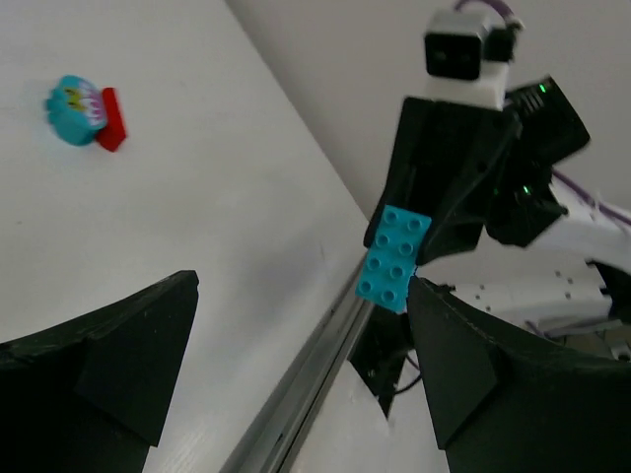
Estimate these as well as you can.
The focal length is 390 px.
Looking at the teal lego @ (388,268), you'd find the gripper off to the left in this shot.
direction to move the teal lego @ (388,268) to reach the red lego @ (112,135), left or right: left
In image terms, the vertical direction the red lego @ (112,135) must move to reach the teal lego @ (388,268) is down.
